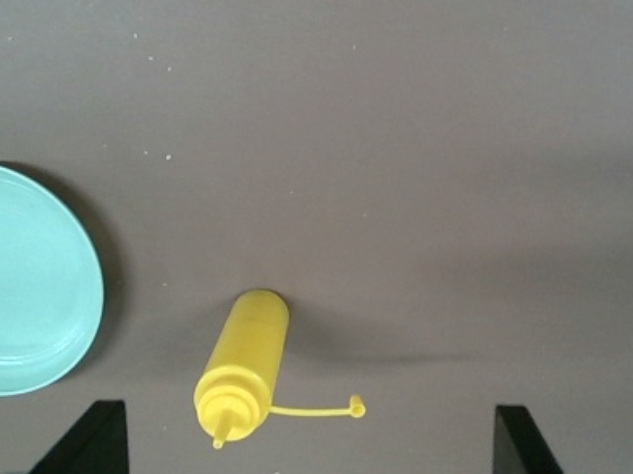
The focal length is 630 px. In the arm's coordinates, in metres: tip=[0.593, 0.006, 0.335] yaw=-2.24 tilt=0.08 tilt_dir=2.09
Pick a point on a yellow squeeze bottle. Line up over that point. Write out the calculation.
Yellow squeeze bottle: pixel (233, 395)
Spot straight below the gripper: (352, 183)
Error right in the image ≈ -0.070 m
Error up in the image ≈ -0.102 m
Image right, in the arm's axes = (cos(yaw), sin(yaw)) = (cos(-2.24), sin(-2.24)) = (-0.620, -0.784)
Image up, in the arm's axes = (-sin(yaw), cos(yaw)) = (0.784, -0.620)
Move = error right × image right + error up × image up = -0.070 × (-0.620, -0.784) + (-0.102) × (0.784, -0.620) = (-0.037, 0.118) m
Target = tip + move = (0.593, 0.006) + (-0.037, 0.118) = (0.556, 0.124) m
Distance to move = √((-0.037)² + 0.118²) = 0.124 m
Lined up before the move (within 0.02 m)? 0.124 ≥ 0.02, so no
